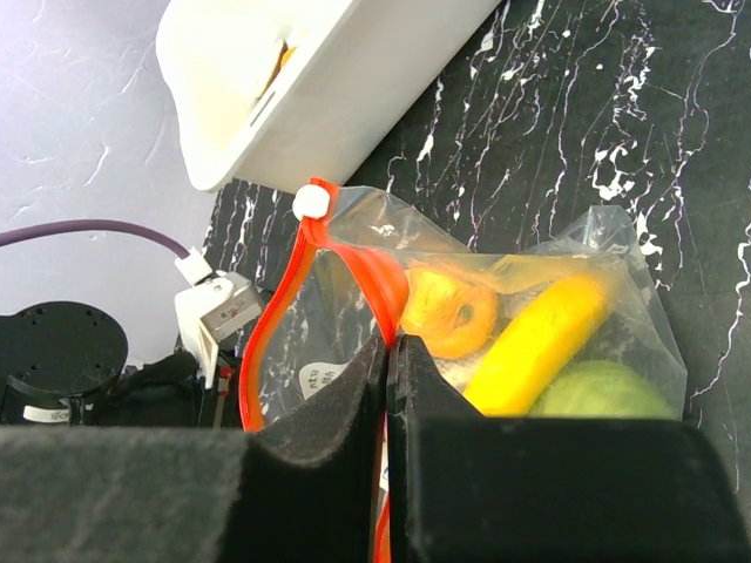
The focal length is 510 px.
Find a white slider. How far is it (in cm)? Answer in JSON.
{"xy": [312, 203], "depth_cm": 22.3}
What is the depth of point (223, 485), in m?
0.034
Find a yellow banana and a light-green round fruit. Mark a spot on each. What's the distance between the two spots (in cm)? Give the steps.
Yellow banana: at (533, 341), depth ~ 27.1 cm
Light-green round fruit: at (600, 391), depth ~ 27.1 cm
Offset across the image ~ 4.5 cm
Depth offset = 27.1 - 27.1 = 0.0 cm
Total distance = sqrt(offset across the image**2 + depth offset**2) = sqrt(4.5**2 + 0.0**2) = 4.5 cm
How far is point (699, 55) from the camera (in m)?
0.343
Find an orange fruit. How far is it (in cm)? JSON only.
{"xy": [451, 312], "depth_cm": 27.6}
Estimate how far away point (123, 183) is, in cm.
68.5
